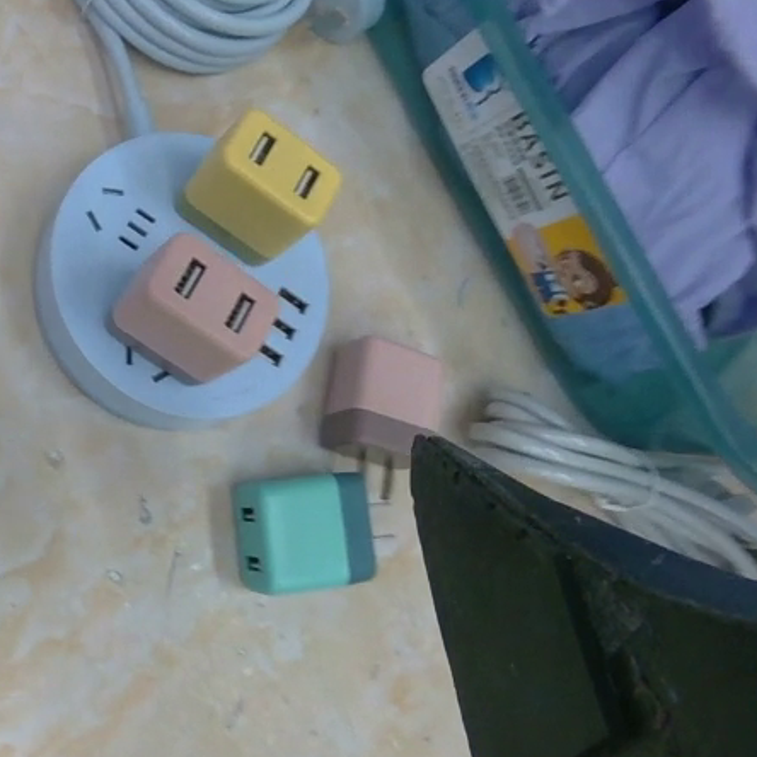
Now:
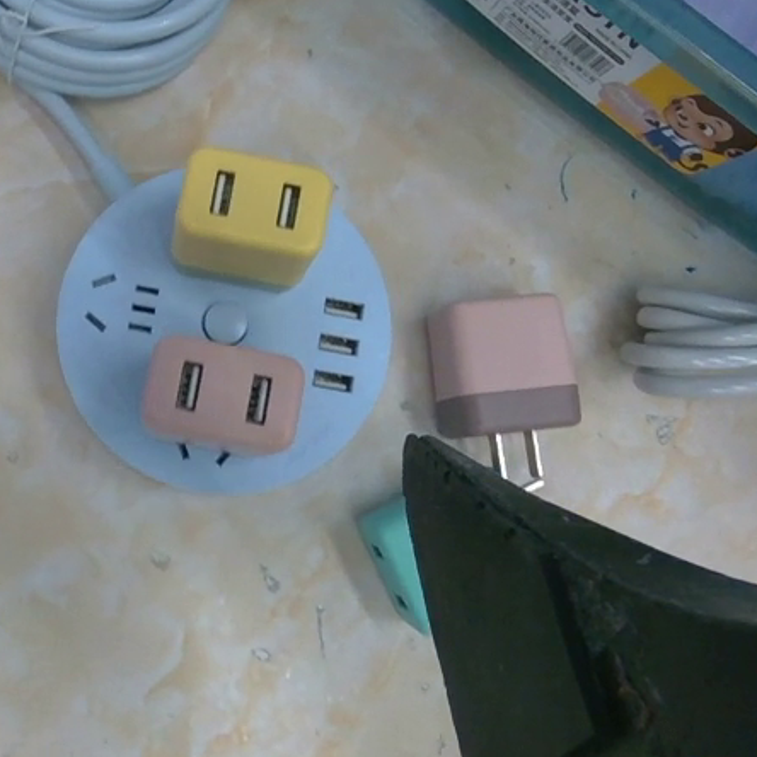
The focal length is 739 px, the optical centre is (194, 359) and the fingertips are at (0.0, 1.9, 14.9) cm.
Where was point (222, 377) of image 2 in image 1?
[216, 283]
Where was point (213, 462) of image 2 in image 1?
[149, 378]
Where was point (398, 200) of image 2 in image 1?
[346, 249]
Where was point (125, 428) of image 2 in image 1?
[84, 318]
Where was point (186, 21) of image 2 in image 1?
[249, 31]
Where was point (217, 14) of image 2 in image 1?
[270, 41]
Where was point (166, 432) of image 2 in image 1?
[155, 309]
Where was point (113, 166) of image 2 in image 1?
[145, 112]
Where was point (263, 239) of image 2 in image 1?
[281, 197]
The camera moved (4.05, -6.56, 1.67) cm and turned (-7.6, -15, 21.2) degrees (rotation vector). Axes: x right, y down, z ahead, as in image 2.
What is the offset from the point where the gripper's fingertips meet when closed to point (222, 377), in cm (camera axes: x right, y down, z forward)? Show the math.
In image 1: (216, 283)
Lens distortion: small
With the camera's turn undone = (216, 283) rotated by (7.6, 15, -21.2) degrees = (364, 139)
Disparity in y = 139 - 377 = -238 px
Pixels from centre = 139 - 359 = -220 px
Depth = (focal length × move down - pixels from centre × move ahead) / disparity = (739 × (-6.56) - (-220) × 1.67) / (-238) = (-4847.84 - (-367.4)) / (-238) = -4480.44 / (-238) = 18.8 cm
Right of the camera = (x - centre x) × depth / focal length = (222 - 194) × 18.8 / 739 = 0.7 cm
Down from the camera = (y - centre y) × depth / focal length = (377 - 359) × 18.8 / 739 = 0.5 cm
Offset = (right, down, depth) - fingertips = (0.7, 0.5, 18.8) - (0.0, 1.9, 14.9) = (0.7, -1.4, 3.9) cm
Would closing now pinch that exact spot? no
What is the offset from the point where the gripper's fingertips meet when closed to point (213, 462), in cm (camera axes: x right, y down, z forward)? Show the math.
In image 1: (149, 378)
Lens distortion: small
With the camera's turn undone = (149, 378) rotated by (7.6, 15, -21.2) degrees = (332, 260)
Disparity in y = 260 - 462 = -202 px
Pixels from centre = 260 - 359 = -99 px
Depth = (focal length × move down - pixels from centre × move ahead) / disparity = (739 × (-6.56) - (-99) × 1.67) / (-202) = (-4847.84 - (-165.33)) / (-202) = -4682.51 / (-202) = 23.2 cm
Right of the camera = (x - centre x) × depth / focal length = (213 - 194) × 23.2 / 739 = 0.6 cm
Down from the camera = (y - centre y) × depth / focal length = (462 - 359) × 23.2 / 739 = 3.2 cm
Offset = (right, down, depth) - fingertips = (0.6, 3.2, 23.2) - (0.0, 1.9, 14.9) = (0.6, 1.3, 8.3) cm
Would closing now pinch that exact spot? no
